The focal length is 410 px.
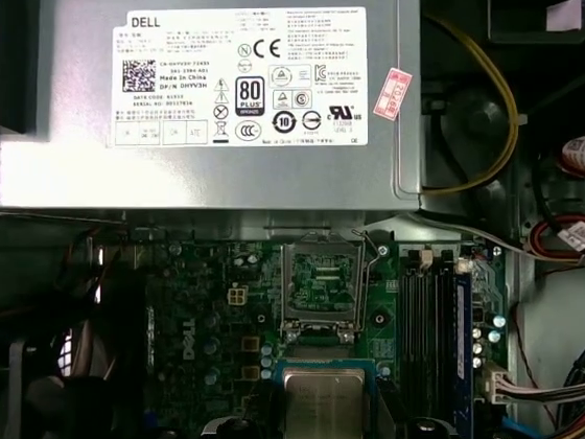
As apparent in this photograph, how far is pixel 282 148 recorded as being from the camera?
0.409 ft

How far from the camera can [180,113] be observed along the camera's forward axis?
0.413ft

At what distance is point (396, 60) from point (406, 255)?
0.524ft

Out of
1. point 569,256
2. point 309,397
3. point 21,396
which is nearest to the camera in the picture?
point 21,396

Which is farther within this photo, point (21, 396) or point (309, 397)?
point (309, 397)

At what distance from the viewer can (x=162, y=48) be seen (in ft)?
0.42

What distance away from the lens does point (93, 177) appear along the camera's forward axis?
0.413ft

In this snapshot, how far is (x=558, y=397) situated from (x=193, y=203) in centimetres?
20.9

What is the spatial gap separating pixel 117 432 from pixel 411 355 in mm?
169

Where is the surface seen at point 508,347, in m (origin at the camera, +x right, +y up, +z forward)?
(0.141, -0.084, 0.263)

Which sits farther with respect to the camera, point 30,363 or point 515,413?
point 515,413

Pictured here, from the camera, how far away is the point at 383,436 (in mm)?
124

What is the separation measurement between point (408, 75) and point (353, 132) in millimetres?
24

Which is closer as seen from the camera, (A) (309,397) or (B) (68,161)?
(B) (68,161)

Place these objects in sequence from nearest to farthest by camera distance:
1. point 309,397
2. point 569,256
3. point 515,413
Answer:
point 309,397 → point 569,256 → point 515,413

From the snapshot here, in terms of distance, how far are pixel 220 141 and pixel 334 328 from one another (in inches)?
6.50

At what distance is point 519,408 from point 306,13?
0.28 m

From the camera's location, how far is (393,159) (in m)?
0.12

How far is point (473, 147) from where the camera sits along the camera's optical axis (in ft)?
0.90

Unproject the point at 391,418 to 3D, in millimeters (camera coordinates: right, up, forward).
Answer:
(29, -58, 117)

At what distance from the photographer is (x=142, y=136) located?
0.13 m

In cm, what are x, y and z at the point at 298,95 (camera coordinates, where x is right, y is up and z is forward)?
(0.2, 3.7, 12.5)

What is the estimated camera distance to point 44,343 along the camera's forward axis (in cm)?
13.6
